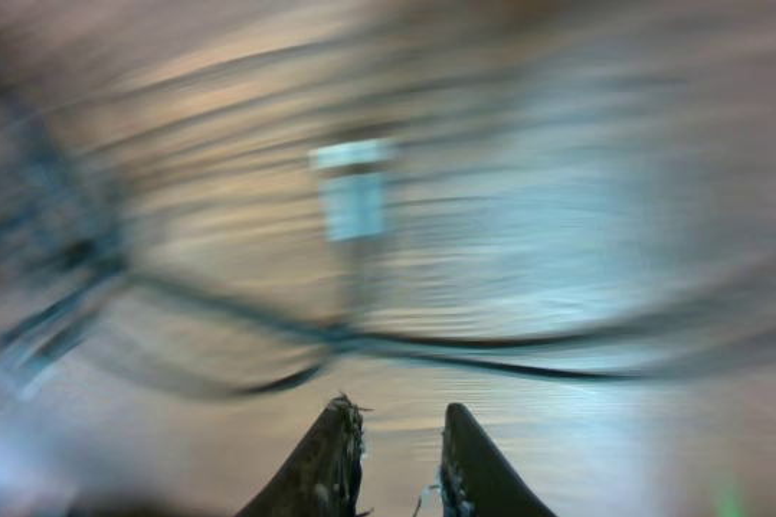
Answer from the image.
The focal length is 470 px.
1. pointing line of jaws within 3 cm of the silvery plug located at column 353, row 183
No.
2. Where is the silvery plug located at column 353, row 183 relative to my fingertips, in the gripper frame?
Left by 1.4 cm, up by 3.9 cm, forward by 4.4 cm.
